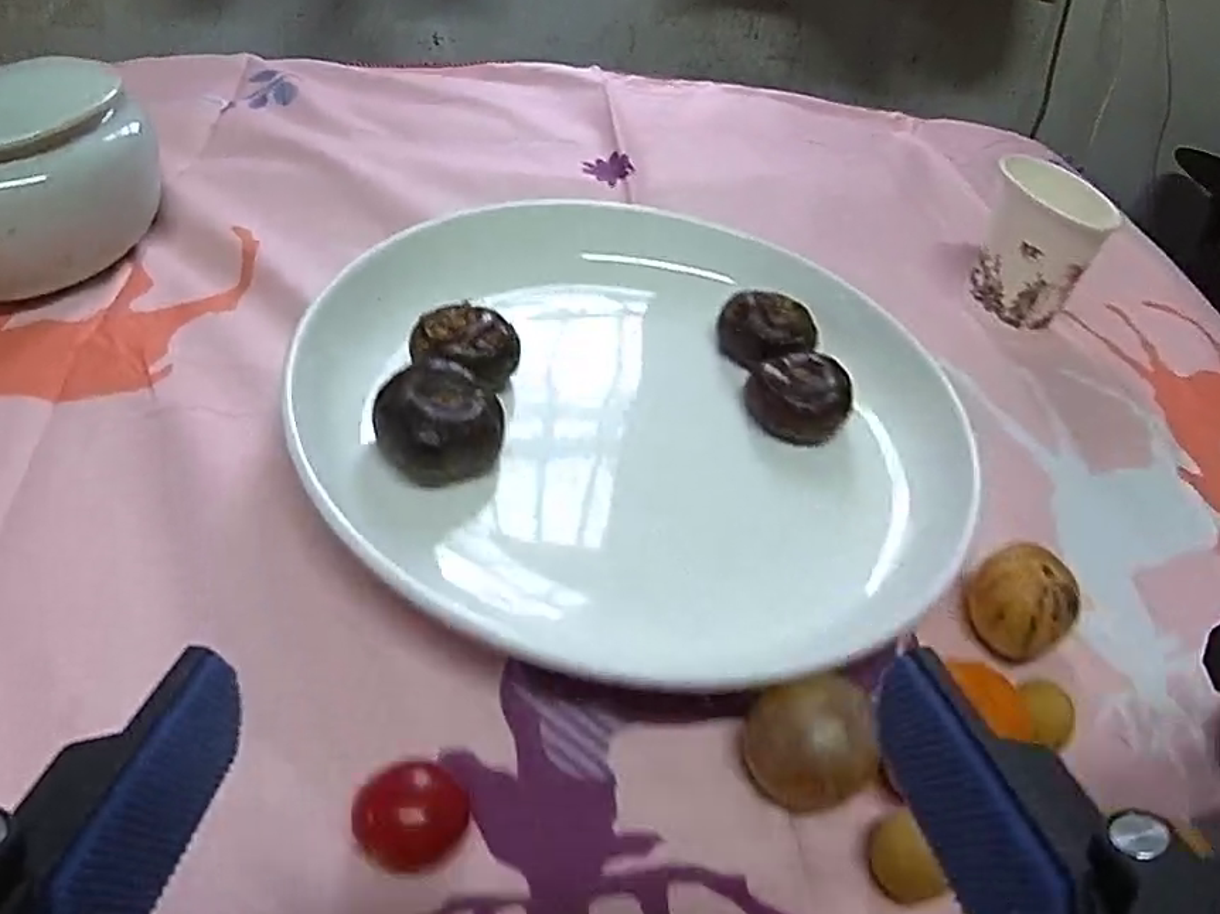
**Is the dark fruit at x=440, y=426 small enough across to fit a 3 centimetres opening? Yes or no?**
No

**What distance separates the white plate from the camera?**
28.9 centimetres

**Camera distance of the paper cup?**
36.9 centimetres

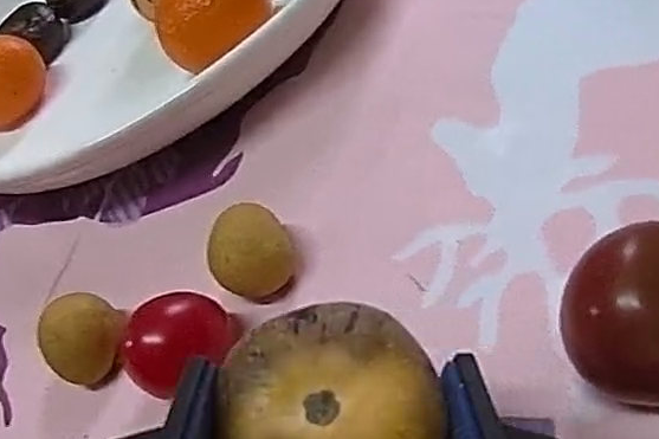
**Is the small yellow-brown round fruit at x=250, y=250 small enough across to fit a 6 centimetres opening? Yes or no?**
Yes

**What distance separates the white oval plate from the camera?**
31.5 centimetres

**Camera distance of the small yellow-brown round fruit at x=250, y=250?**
20.6 centimetres

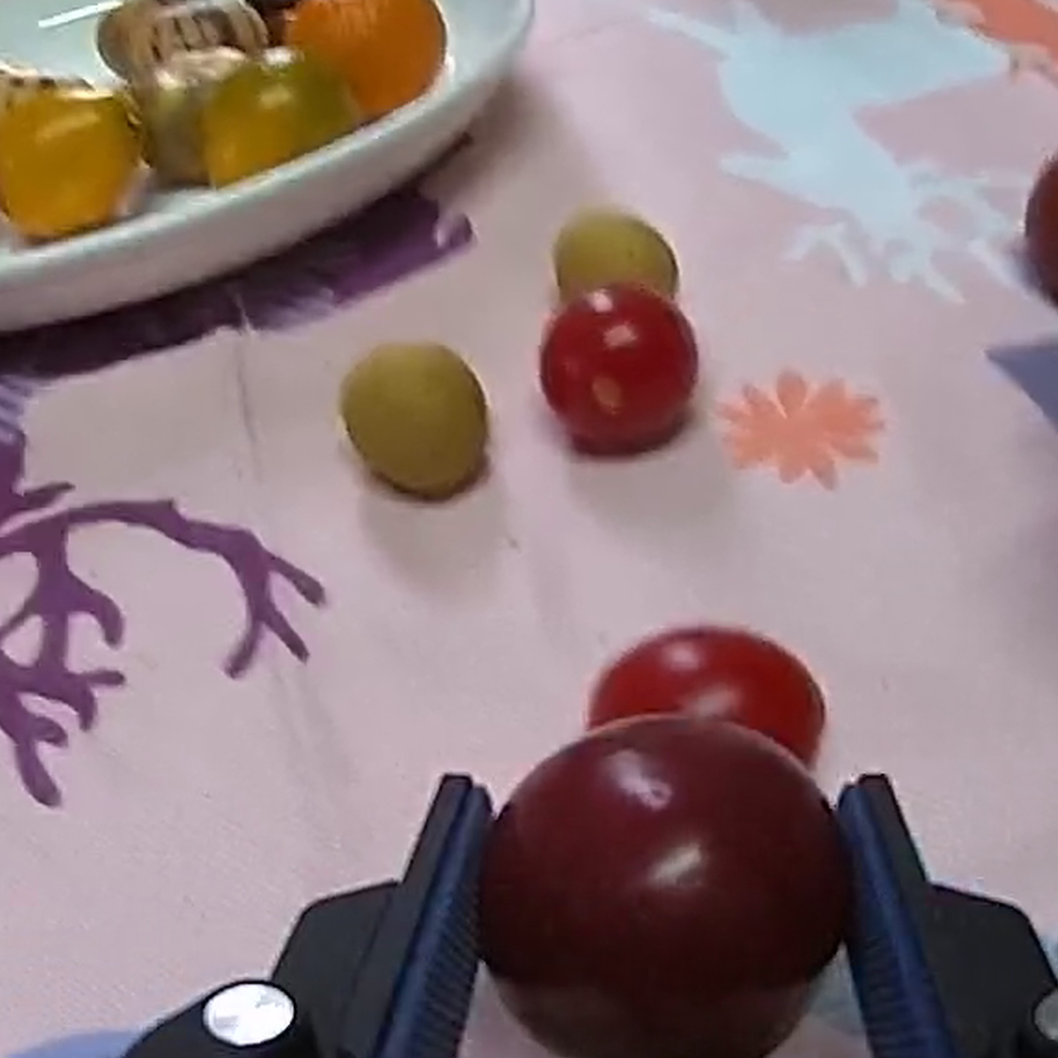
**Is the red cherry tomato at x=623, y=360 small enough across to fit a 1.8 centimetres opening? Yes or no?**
No

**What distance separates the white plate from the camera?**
21.8 centimetres

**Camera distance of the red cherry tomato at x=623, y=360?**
20.5 centimetres

